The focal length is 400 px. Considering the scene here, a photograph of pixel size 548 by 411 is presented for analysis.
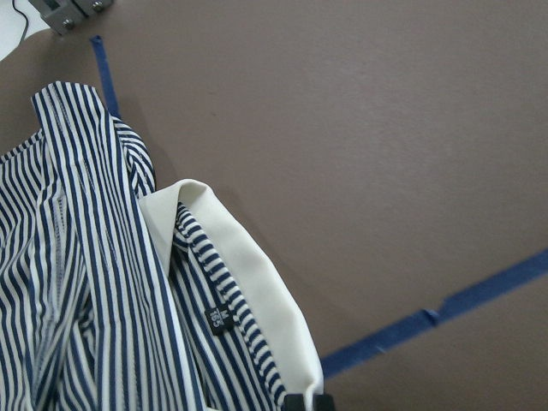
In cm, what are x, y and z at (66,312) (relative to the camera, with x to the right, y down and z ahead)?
(-12.0, 6.3, 22.7)

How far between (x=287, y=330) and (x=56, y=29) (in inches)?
14.49

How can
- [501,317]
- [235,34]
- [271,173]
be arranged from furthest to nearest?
[235,34], [271,173], [501,317]

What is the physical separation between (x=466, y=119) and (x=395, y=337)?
0.128 meters

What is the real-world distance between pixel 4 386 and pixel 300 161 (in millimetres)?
217

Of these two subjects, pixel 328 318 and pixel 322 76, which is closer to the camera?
pixel 328 318

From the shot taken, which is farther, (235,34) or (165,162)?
(235,34)

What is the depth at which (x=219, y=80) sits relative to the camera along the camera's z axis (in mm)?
299

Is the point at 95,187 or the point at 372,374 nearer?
the point at 372,374

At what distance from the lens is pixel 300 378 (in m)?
0.165

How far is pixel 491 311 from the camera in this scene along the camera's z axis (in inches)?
7.15

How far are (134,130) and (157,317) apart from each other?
0.162 meters

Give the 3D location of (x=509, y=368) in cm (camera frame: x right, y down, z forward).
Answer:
(10.2, 7.1, 17.1)

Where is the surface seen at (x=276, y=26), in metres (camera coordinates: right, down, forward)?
(0.001, -0.137, 0.304)

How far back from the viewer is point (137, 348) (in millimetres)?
201

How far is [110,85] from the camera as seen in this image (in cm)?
33.7

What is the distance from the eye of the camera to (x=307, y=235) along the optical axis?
0.225 m

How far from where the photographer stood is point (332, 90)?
0.262 meters

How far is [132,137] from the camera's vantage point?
0.285 metres

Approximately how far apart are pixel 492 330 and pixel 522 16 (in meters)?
0.190

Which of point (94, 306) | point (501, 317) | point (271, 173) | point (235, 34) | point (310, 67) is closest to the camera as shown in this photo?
point (501, 317)

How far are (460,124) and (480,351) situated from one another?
0.398ft

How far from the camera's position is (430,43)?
25.3cm
